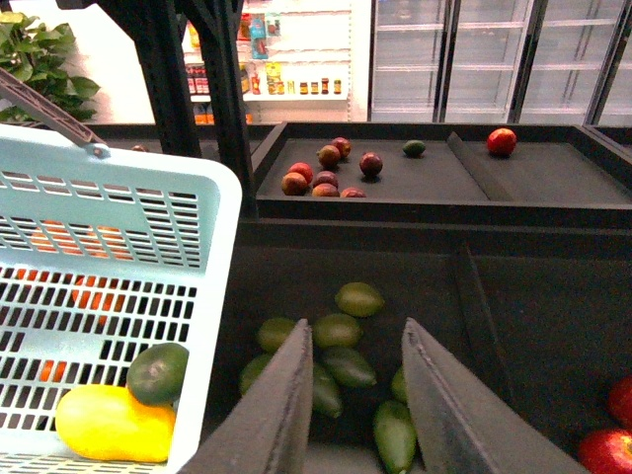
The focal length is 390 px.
Lining my fingers up with the basket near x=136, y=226 takes a sideways move of 196 mm left.
The gripper's remaining advance to be level with the basket is 283 mm.
